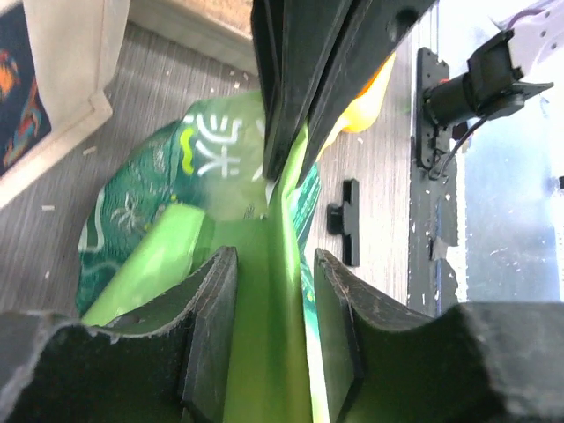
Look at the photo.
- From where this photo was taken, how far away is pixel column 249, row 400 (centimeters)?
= 11.8
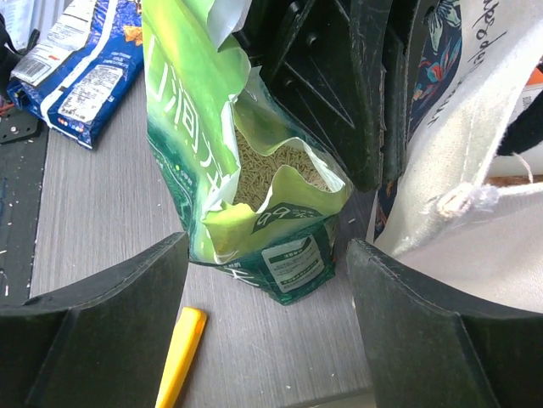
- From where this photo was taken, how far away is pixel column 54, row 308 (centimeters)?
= 6.7
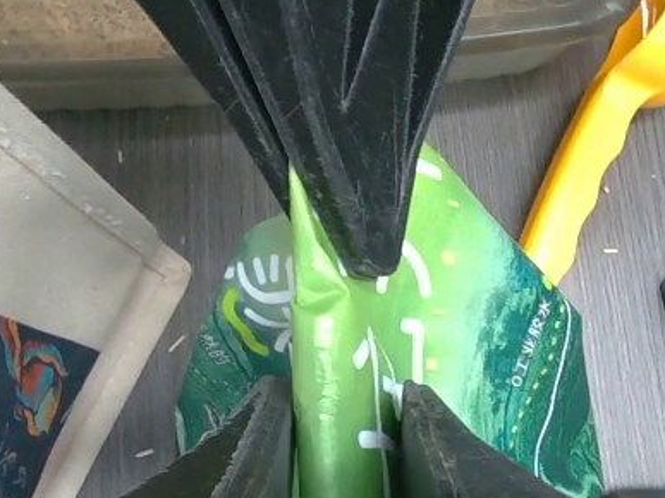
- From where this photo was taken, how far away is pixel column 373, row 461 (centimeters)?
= 12.2
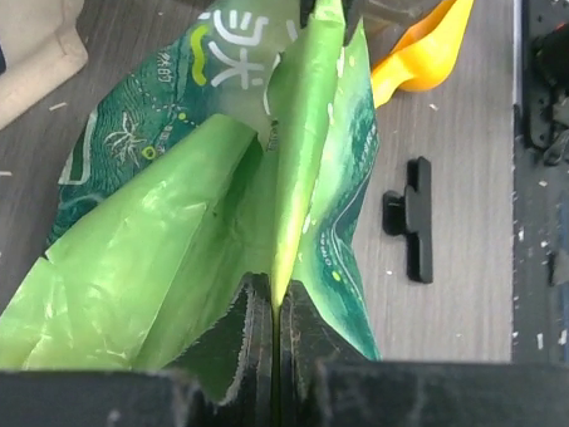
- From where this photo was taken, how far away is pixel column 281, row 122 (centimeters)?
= 14.9
